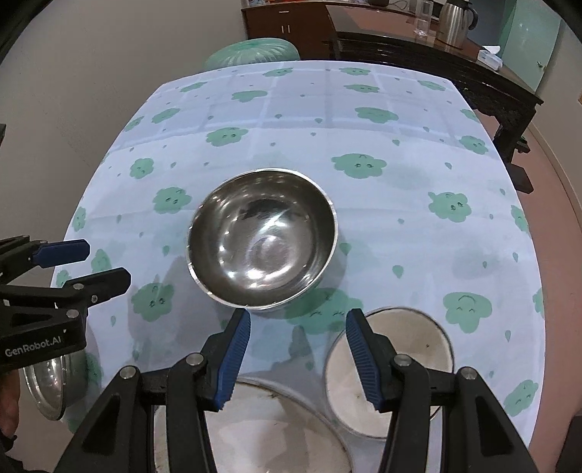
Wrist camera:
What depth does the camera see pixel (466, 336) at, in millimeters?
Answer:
Pixel (466, 336) sits about 174 mm away.
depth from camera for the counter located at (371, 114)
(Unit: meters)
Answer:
Its depth is about 0.325 m.
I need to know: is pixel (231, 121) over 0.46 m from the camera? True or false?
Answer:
false
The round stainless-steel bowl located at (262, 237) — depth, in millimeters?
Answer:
Somewhere near 213 mm.
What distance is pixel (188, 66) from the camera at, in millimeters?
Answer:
About 1008 mm from the camera.
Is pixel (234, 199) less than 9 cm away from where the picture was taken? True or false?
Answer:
false
